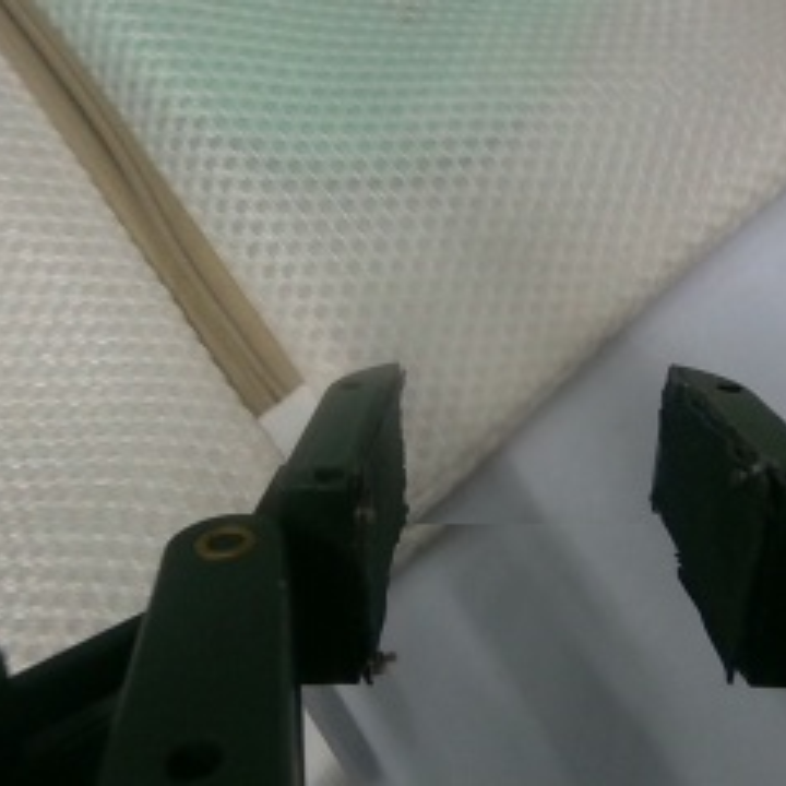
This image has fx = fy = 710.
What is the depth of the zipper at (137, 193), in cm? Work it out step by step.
Real span ≈ 1.3 cm
Edges: (113, 210), (162, 177)
Apparent span = √((162 − 113)² + (210 − 177)²) = 59 px
Depth = focal length × real span / apparent span = 710 × 1.3 / 59 = 15.6 cm
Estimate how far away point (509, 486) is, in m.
0.15
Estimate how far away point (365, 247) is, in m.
0.15
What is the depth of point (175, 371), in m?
0.14
